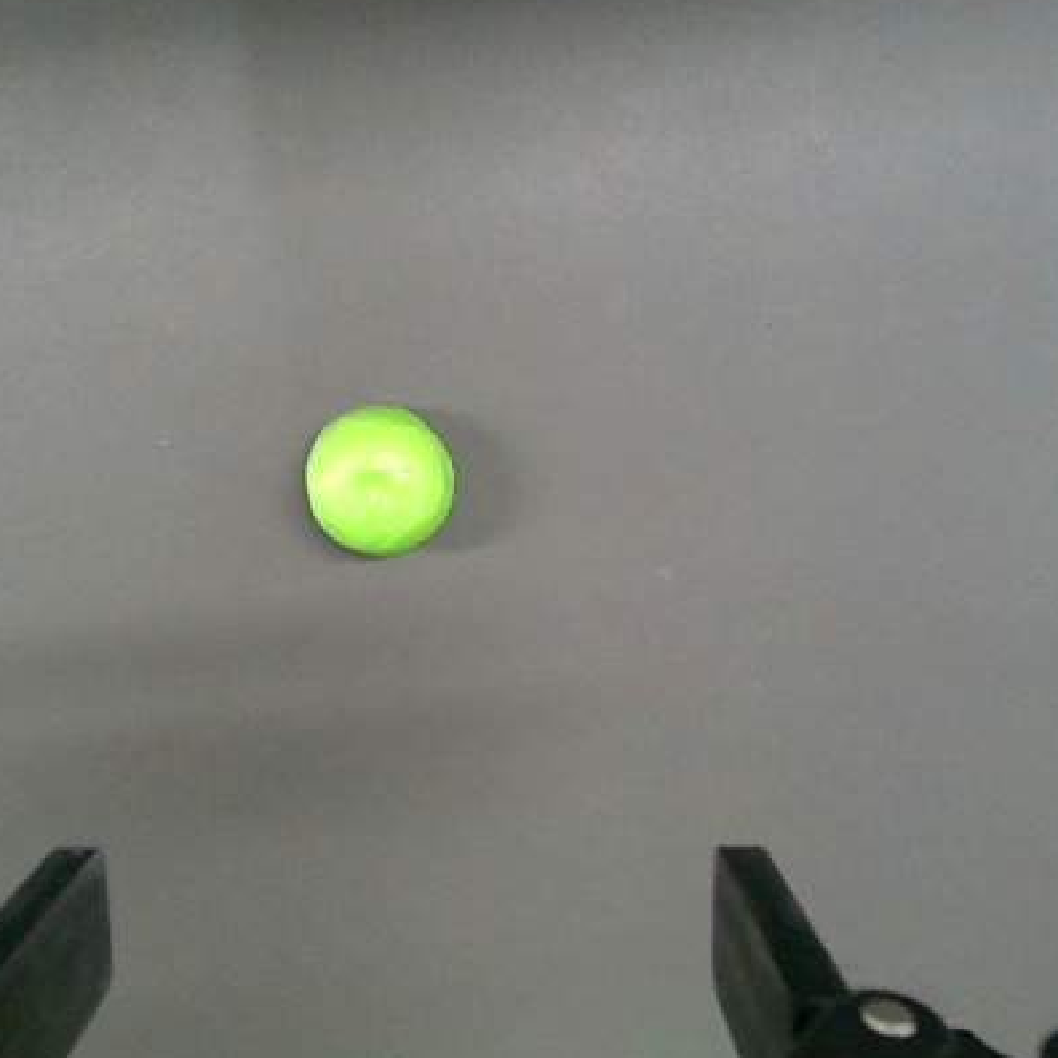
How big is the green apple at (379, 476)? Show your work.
Real span ≈ 7.7 cm
Edge pixels: (379, 407), (379, 557)
Span in the image = 557 − 407 = 150 px
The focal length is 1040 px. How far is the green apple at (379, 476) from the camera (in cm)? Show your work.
Depth = focal length × real span ÷ span in the image = 1040 × 7.7 ÷ 150 = 53.4 cm
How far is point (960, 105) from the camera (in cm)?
53.2
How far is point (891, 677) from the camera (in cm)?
59.7
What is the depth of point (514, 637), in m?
0.598
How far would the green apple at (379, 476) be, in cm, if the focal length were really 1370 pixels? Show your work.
Depth = focal length × real span ÷ span in the image = 1370 × 7.7 ÷ 150 = 70.3 cm
